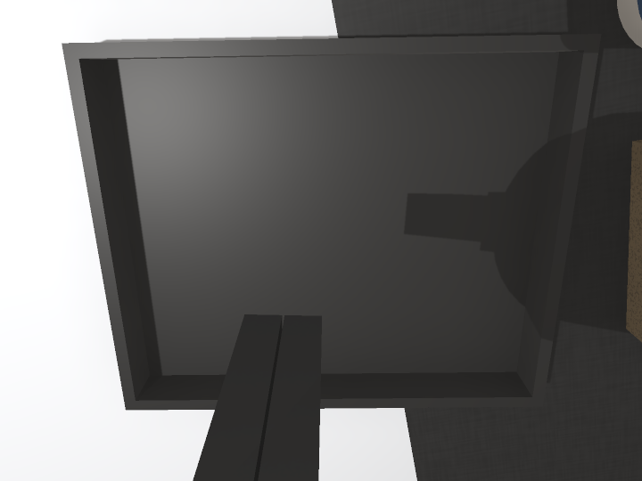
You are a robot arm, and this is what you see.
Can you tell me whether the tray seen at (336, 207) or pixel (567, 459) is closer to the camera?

tray seen at (336, 207)

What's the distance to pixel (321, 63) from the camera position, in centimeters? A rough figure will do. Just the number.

22

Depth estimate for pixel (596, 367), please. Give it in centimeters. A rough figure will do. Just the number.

28

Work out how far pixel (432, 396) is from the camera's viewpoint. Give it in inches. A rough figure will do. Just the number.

10

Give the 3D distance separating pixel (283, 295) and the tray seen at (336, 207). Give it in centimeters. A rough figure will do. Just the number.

6

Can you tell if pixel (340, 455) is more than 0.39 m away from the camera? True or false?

False

